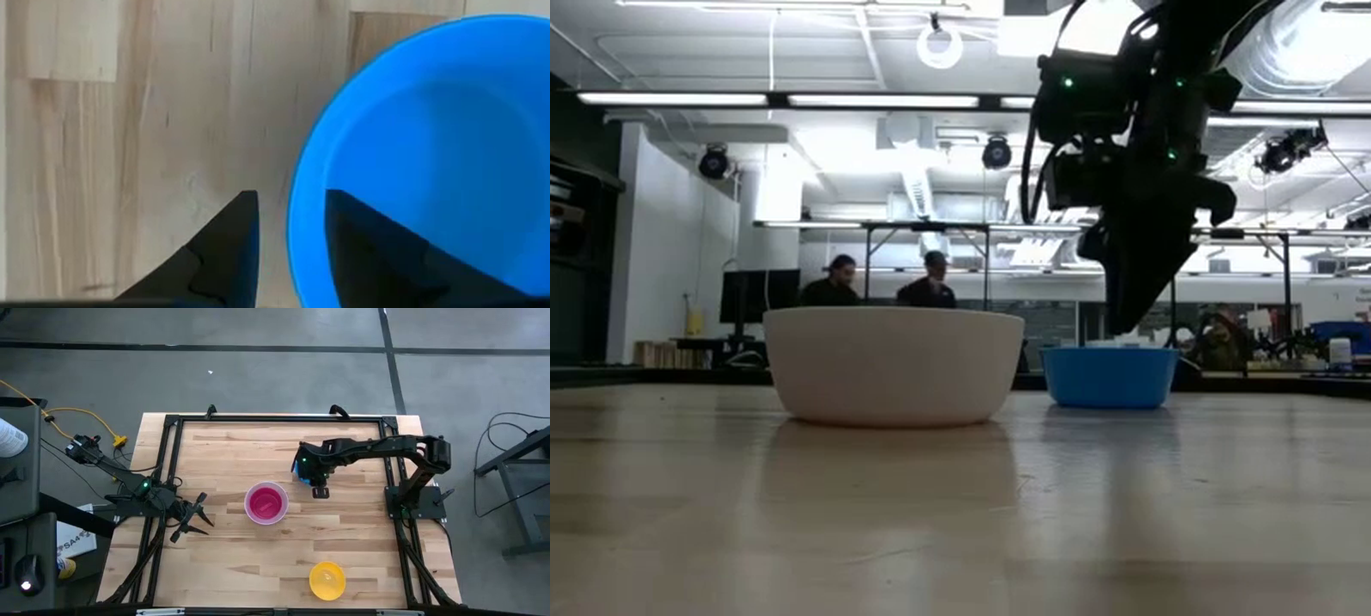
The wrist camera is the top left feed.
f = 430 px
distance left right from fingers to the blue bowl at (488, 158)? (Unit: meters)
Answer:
0.083 m right
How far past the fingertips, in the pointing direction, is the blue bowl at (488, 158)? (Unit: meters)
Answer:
0.059 m
